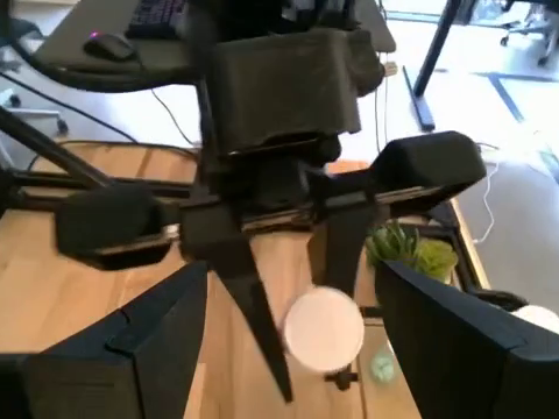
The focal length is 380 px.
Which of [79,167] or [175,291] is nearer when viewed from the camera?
[175,291]

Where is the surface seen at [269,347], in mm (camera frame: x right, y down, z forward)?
(-5, 65, 177)

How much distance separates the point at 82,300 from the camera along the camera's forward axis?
19.64 inches

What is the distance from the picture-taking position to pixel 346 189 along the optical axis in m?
0.198

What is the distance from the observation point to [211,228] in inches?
6.85

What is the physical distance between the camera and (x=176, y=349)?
0.076 m

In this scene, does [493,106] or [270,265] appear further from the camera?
[493,106]

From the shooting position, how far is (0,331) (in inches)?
18.08

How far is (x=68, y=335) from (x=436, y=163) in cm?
48.0

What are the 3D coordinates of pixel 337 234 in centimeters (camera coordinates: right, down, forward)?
(2.8, 1.2, 18.8)

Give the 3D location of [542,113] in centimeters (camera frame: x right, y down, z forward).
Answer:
(176.3, -64.7, 260.4)

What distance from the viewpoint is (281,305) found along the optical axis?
527 mm

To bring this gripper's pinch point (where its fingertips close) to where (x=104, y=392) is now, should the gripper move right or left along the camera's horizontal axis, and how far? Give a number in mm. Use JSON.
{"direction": "left", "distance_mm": 28}

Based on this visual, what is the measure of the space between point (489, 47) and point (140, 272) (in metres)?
3.602

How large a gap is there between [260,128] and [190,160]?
0.599 metres

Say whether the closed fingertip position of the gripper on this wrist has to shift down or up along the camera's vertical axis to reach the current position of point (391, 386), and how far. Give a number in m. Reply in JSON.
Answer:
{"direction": "down", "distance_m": 0.133}

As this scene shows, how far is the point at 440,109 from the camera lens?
8.238ft

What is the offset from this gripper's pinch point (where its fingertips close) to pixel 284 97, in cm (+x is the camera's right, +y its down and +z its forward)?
(-0.3, -6.0, 2.9)

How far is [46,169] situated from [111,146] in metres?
0.124

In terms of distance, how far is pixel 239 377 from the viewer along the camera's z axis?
457 millimetres

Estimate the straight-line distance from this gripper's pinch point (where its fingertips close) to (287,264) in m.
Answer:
0.469

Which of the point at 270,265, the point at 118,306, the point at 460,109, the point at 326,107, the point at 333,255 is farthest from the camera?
the point at 460,109

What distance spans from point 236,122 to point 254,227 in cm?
6.7

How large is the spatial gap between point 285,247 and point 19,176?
0.457 meters

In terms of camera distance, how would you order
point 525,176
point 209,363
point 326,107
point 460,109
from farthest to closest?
point 460,109
point 525,176
point 209,363
point 326,107

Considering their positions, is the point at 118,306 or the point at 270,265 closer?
the point at 118,306

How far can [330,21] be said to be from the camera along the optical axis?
18.4cm
